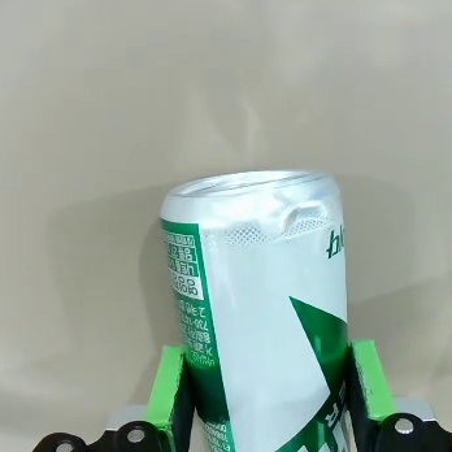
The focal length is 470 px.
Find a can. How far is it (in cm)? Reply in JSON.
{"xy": [255, 239], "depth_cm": 11.3}
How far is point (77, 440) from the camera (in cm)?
9.6
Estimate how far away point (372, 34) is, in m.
0.157
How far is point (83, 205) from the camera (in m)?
0.147
